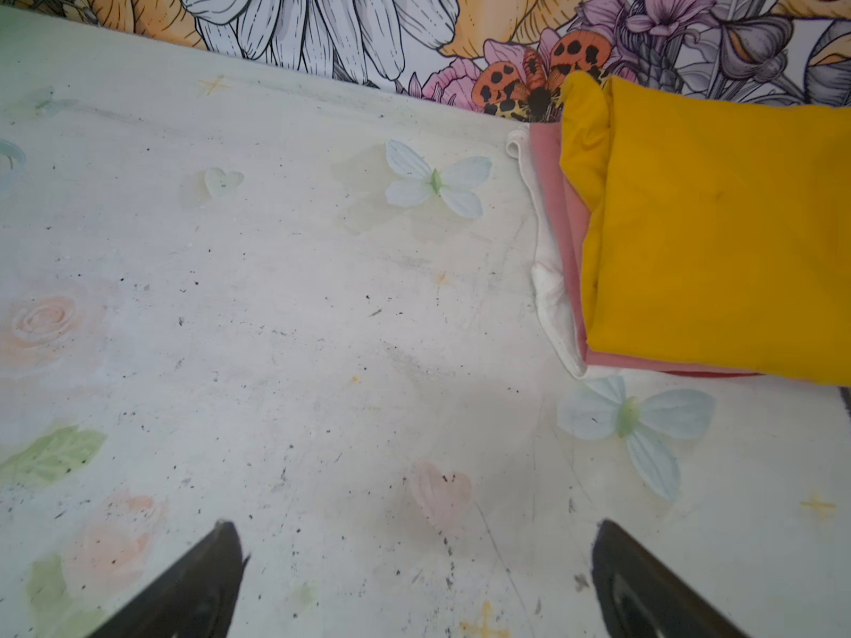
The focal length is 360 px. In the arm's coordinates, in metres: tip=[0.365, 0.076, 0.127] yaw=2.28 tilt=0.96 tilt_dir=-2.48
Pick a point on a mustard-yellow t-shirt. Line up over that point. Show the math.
Mustard-yellow t-shirt: pixel (744, 237)
Spot straight below the gripper: (398, 541)
Gap right in the image ≈ 0.206 m
Gap up in the image ≈ 0.151 m
Image right, in the arm's axes = (cos(yaw), sin(yaw)) = (cos(2.28), sin(2.28)) = (-0.651, 0.759)
Image up, in the arm's axes = (-sin(yaw), cos(yaw)) = (-0.759, -0.651)
Move = gap right × image right + gap up × image up = 0.206 × (-0.651, 0.759) + 0.151 × (-0.759, -0.651) = (-0.249, 0.058) m
Goal = tip + move = (0.365, 0.076) + (-0.249, 0.058) = (0.116, 0.134) m
Length of the move = √((-0.249)² + 0.058²) = 0.256 m
Lined up to begin with (within 0.02 m)? 0.256 ≥ 0.02, so no
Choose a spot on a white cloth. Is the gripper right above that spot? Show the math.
White cloth: pixel (552, 293)
Spot straight below the gripper: (398, 541)
Gap right in the image ≈ 0.114 m
Gap up in the image ≈ 0.154 m
Image right, in the arm's axes = (cos(yaw), sin(yaw)) = (cos(2.28), sin(2.28)) = (-0.651, 0.759)
Image up, in the arm's axes = (-sin(yaw), cos(yaw)) = (-0.759, -0.651)
Move = gap right × image right + gap up × image up = 0.114 × (-0.651, 0.759) + 0.154 × (-0.759, -0.651) = (-0.191, -0.014) m
Goal = tip + move = (0.365, 0.076) + (-0.191, -0.014) = (0.174, 0.062) m
Length of the move = √((-0.191)² + (-0.014)²) = 0.192 m
Lined up (within 0.02 m)? 0.192 ≥ 0.02, so no
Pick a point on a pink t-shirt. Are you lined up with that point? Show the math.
Pink t-shirt: pixel (560, 198)
Spot straight below the gripper: (398, 541)
Gap right in the image ≈ 0.131 m
Gap up in the image ≈ 0.234 m
Image right, in the arm's axes = (cos(yaw), sin(yaw)) = (cos(2.28), sin(2.28)) = (-0.651, 0.759)
Image up, in the arm's axes = (-sin(yaw), cos(yaw)) = (-0.759, -0.651)
Move = gap right × image right + gap up × image up = 0.131 × (-0.651, 0.759) + 0.234 × (-0.759, -0.651) = (-0.263, -0.053) m
Goal = tip + move = (0.365, 0.076) + (-0.263, -0.053) = (0.102, 0.023) m
Length of the move = √((-0.263)² + (-0.053)²) = 0.268 m
Lined up (within 0.02 m)? 0.268 ≥ 0.02, so no
